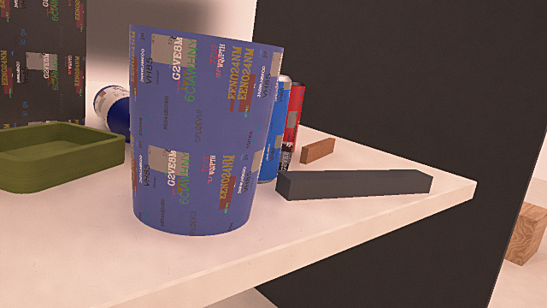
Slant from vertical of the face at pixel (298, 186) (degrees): 0 deg
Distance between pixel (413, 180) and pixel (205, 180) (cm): 29.4 cm
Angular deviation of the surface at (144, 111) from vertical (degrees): 3 deg
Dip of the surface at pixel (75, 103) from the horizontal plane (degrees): 90 deg
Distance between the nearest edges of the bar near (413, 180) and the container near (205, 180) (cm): 4.7 cm
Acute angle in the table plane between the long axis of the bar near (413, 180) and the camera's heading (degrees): 62 deg
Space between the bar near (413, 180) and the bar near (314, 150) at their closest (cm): 8.9 cm
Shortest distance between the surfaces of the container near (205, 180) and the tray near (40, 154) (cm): 7.1 cm
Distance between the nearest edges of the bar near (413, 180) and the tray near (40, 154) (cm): 17.6 cm
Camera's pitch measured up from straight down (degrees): 75 deg
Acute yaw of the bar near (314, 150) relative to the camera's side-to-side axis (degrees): 61 deg
